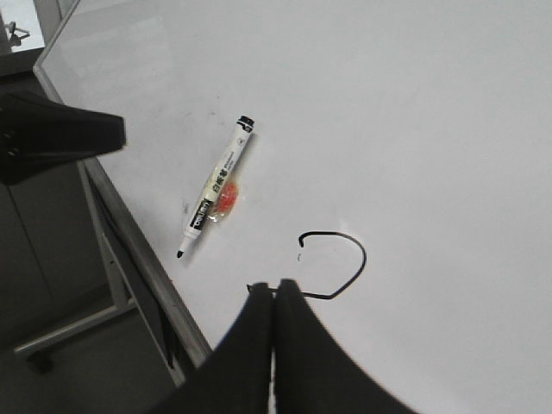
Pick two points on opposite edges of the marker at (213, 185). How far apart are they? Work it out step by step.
Actual span ≈ 13.7 cm
Endpoints: (177, 256), (248, 118)
Span in the image = √((248 - 177)² + (256 - 118)²) = 155 px
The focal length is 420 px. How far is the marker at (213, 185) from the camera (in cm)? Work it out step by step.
Distance from the camera = focal length · actual span / span in the image = 420 · 13.7 / 155 = 37.1 cm
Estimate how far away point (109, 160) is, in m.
0.532
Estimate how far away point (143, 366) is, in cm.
127.4
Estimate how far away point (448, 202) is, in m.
0.267
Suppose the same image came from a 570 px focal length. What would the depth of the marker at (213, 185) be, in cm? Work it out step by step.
Distance from the camera = focal length · actual span / span in the image = 570 · 13.7 / 155 = 50.4 cm
